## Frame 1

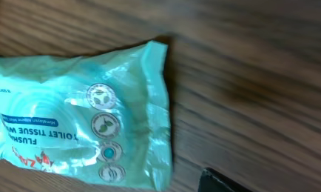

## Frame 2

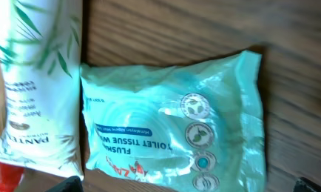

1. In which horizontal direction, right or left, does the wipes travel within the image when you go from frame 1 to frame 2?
right
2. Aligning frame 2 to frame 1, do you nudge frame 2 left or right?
left
